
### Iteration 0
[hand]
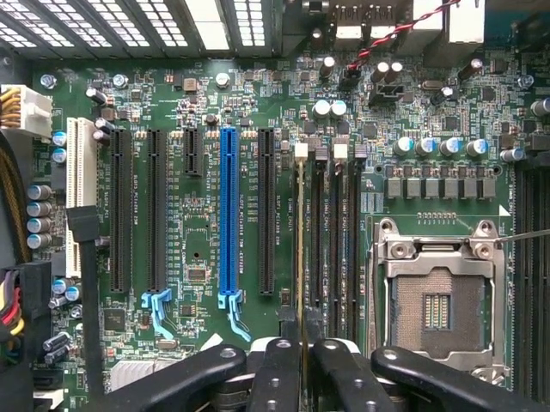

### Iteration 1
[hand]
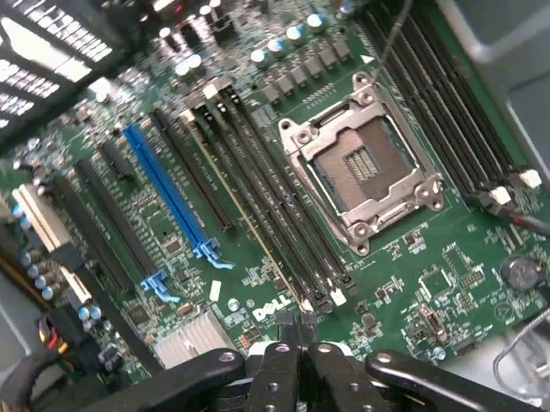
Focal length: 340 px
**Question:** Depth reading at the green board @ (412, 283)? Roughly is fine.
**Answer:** 22 centimeters

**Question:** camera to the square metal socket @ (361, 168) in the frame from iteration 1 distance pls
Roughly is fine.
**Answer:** 22 centimeters

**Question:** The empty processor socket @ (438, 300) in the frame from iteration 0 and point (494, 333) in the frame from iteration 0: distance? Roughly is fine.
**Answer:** 4 centimeters

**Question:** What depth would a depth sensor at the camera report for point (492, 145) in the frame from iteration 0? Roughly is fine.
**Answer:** 19 centimeters

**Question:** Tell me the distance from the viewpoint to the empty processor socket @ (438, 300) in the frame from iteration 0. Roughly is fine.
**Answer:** 19 centimeters

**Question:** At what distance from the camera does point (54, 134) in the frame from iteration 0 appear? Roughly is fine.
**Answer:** 18 centimeters

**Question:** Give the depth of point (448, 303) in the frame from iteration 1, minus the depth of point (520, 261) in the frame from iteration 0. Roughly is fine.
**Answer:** 4 centimeters

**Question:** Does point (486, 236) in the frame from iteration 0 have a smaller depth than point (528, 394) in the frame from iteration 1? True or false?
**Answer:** true

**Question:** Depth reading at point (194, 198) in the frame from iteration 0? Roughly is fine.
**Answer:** 19 centimeters

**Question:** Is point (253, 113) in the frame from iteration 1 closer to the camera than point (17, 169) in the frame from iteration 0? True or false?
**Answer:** false

